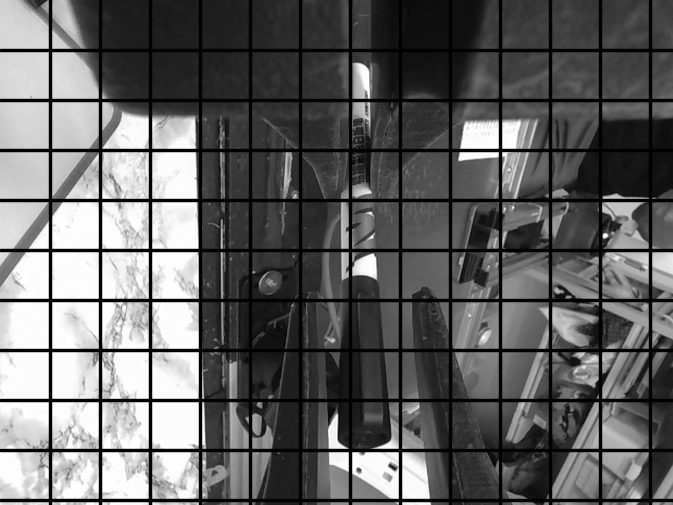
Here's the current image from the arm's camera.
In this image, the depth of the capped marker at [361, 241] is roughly 11.7 cm.
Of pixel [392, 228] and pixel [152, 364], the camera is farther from pixel [392, 228].
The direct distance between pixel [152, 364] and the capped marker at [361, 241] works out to 37.5 cm.
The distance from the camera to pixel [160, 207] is 36.3 cm.
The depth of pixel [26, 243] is 23.1 cm.
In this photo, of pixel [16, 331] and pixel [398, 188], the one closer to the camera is pixel [16, 331].
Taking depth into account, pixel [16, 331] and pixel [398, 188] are 43.3 cm apart.
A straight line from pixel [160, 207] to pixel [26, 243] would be 13.8 cm long.
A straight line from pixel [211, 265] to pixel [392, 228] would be 26.1 cm long.
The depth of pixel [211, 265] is 42.3 cm.
